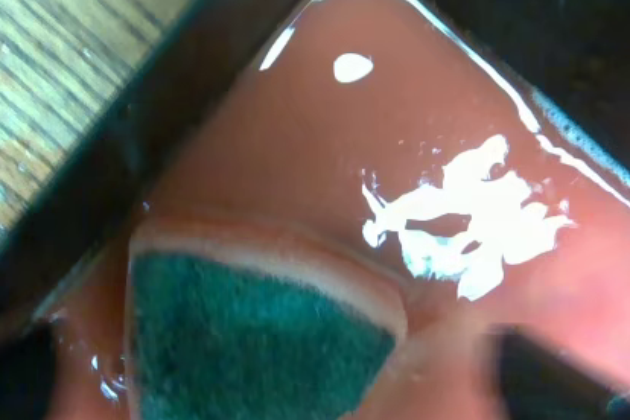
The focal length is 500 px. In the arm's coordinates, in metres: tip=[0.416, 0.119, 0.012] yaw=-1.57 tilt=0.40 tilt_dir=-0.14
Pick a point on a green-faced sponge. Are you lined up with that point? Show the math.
Green-faced sponge: at (248, 344)
Where the gripper would land: (273, 345)
Error right in the picture ≈ -0.005 m
Error up in the picture ≈ 0.000 m
Picture right, in the arm's axes = (cos(yaw), sin(yaw)) = (cos(-1.57), sin(-1.57)) = (0.001, -1.000)
Picture up, in the arm's axes = (-sin(yaw), cos(yaw)) = (1.000, 0.001)
Move = error right * picture right + error up * picture up = -0.005 * (0.001, -1.000) + 0.000 * (1.000, 0.001) = (0.000, 0.005) m
Target = tip + move = (0.416, 0.119) + (0.000, 0.005) = (0.416, 0.124) m
Length of the move = sqrt(0.000^2 + 0.005^2) = 0.005 m
Lined up (within 0.02 m)? 0.005 < 0.02, so yes
